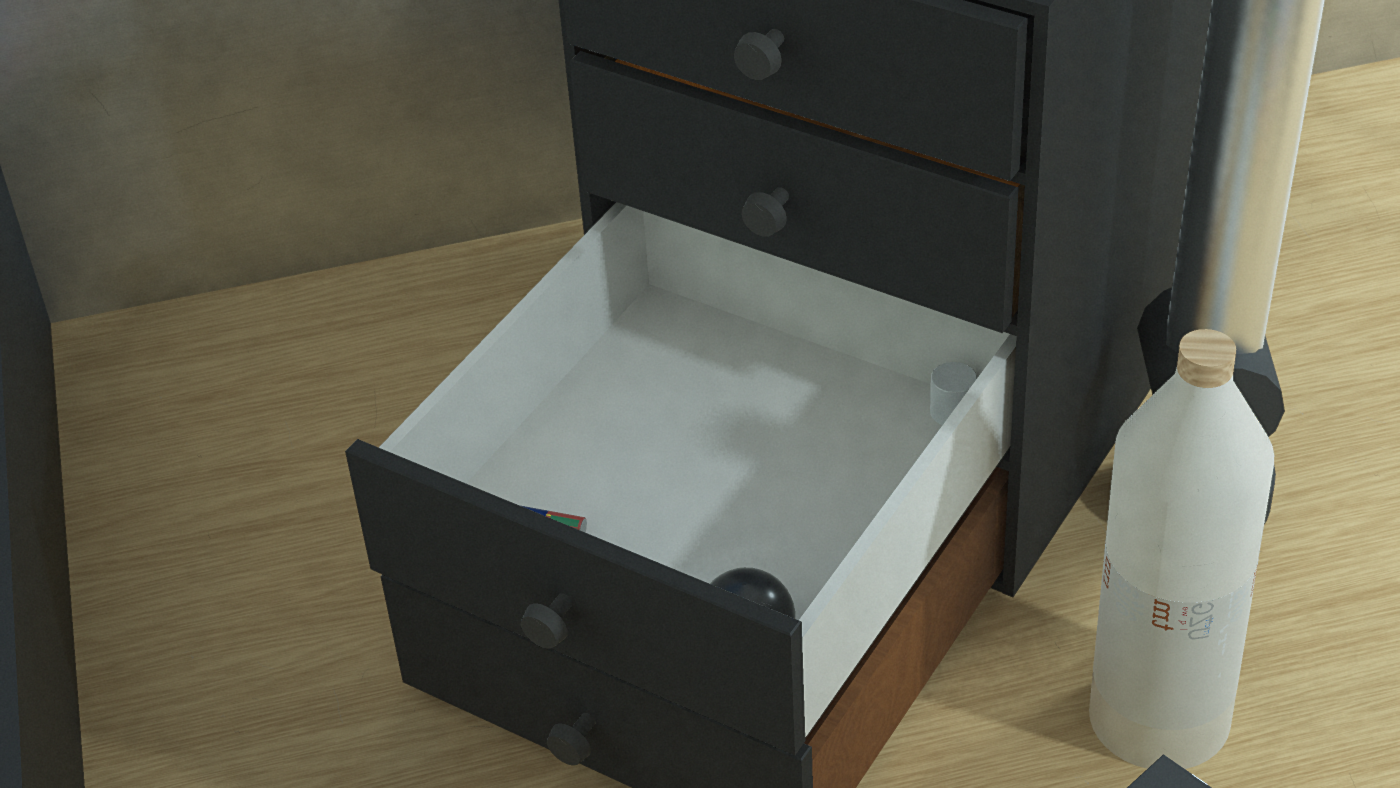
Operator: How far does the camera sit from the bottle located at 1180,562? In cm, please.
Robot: 131 centimeters or so.
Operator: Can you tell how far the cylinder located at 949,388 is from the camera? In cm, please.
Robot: Around 147 centimeters.
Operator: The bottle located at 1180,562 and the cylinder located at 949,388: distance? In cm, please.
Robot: About 22 centimeters, straight-line.
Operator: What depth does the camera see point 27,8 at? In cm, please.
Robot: Close to 163 centimeters.
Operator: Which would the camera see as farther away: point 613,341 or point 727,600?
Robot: That's point 613,341.
